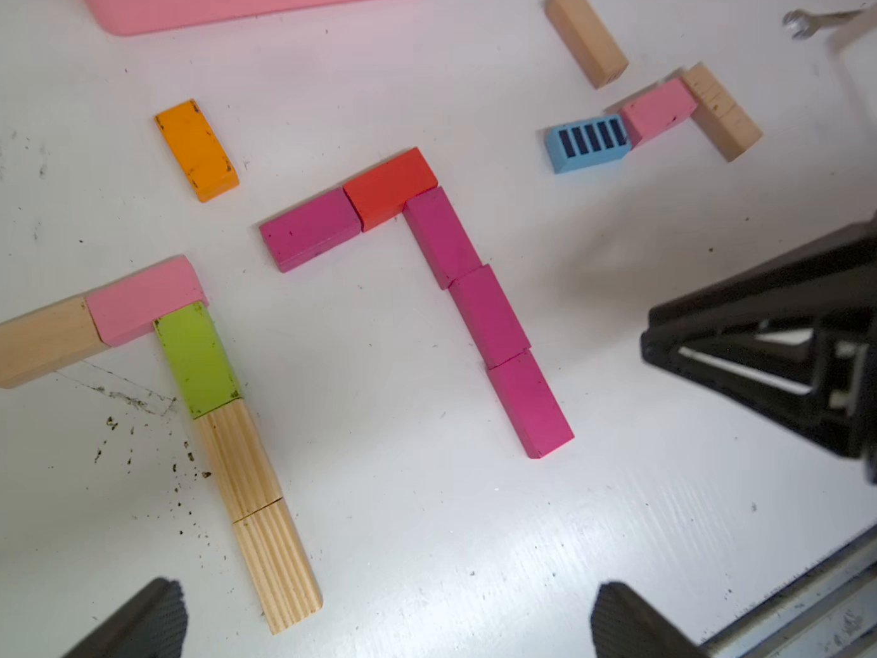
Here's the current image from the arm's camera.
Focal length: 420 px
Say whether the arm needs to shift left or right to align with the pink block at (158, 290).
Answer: Left, that's it.
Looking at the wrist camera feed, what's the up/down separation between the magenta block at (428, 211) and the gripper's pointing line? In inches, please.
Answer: 1.7 in up.
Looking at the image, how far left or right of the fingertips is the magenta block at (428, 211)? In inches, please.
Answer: About 1.0 in right, I think.
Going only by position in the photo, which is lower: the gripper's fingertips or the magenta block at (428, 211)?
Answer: The gripper's fingertips are lower in the photo.
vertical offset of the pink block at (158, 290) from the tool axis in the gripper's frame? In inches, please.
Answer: Jog 0.4 in up.
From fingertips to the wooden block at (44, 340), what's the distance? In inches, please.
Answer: Something like 9.8 in.
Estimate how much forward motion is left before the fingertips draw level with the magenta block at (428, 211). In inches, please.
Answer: 9.1 in or so.
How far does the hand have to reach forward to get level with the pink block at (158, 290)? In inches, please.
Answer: 7.1 in along the approach axis.
